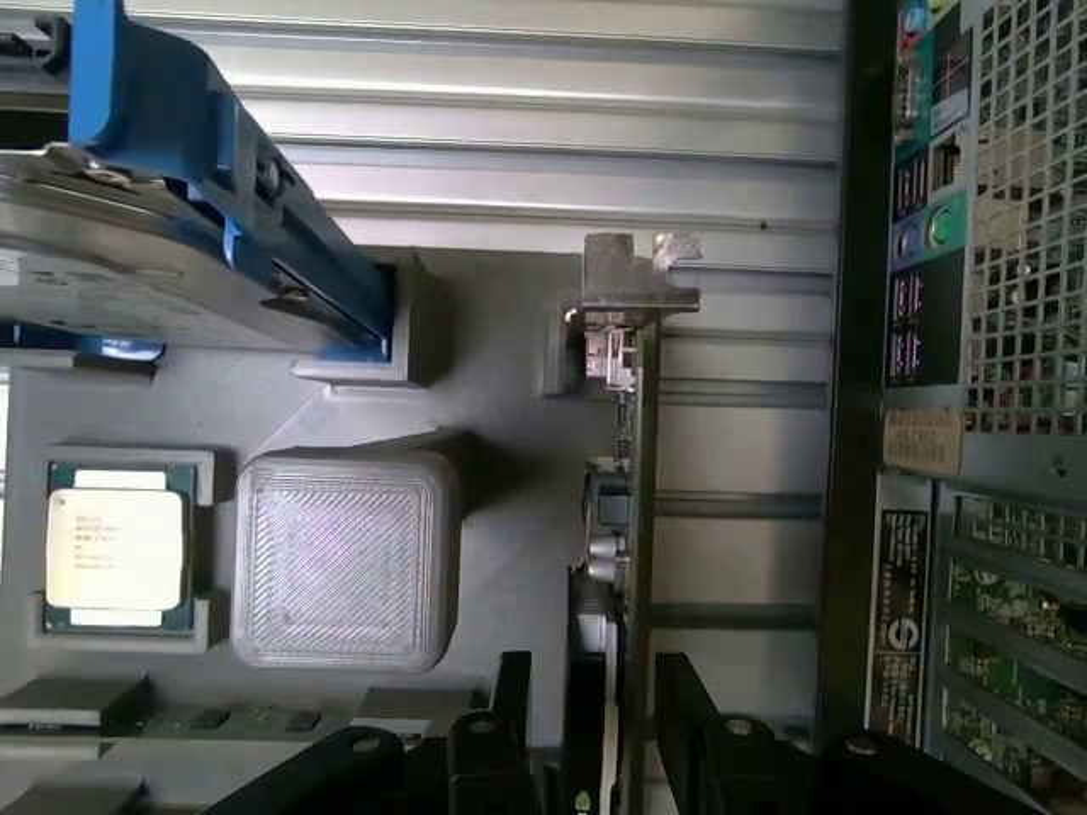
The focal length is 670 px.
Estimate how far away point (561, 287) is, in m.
0.23
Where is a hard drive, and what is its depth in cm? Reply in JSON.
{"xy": [170, 204], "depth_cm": 8.8}
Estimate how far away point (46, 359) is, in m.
0.19
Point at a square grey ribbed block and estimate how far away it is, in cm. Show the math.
Location: (343, 557)
Opposite edges: (236, 554), (458, 562)
Apparent span = √((458 − 236)² + (562 − 554)²) = 222 px
True span ≈ 2.9 cm
Depth = focal length × true span ÷ apparent span = 670 × 2.9 ÷ 222 = 8.8 cm
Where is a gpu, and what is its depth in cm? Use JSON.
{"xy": [630, 491], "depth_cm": 15.5}
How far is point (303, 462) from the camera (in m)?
0.09
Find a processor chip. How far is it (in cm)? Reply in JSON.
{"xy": [116, 547], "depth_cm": 20.9}
